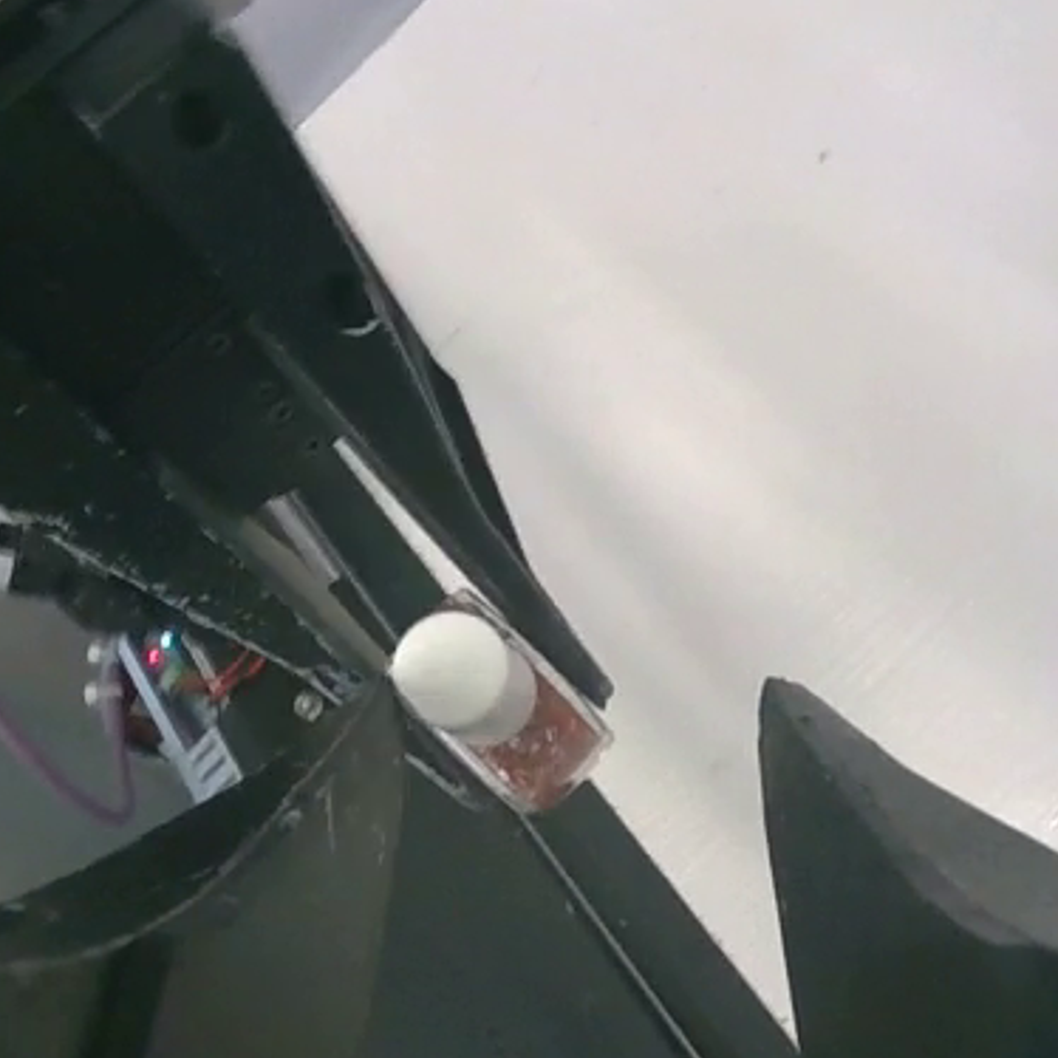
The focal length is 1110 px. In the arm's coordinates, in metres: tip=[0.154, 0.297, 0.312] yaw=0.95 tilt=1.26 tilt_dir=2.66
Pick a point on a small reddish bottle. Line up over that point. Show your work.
Small reddish bottle: pixel (471, 680)
Where the gripper would land: (908, 879)
Gap right in the picture ~ -0.022 m
Gap up in the picture ~ 0.009 m
Picture right, in the arm's axes = (cos(yaw), sin(yaw)) = (cos(0.95), sin(0.95)) = (0.582, 0.813)
Picture up, in the arm's axes = (-sin(yaw), cos(yaw)) = (-0.813, 0.582)
Move = gap right * picture right + gap up * picture up = -0.022 * (0.582, 0.813) + 0.009 * (-0.813, 0.582) = (-0.020, -0.013) m
Goal = tip + move = (0.154, 0.297) + (-0.020, -0.013) = (0.134, 0.284) m
Distance to move = sqrt((-0.020)**2 + (-0.013)**2) = 0.024 m
Already lined up (within 0.02 m)? 0.024 >= 0.02, so no
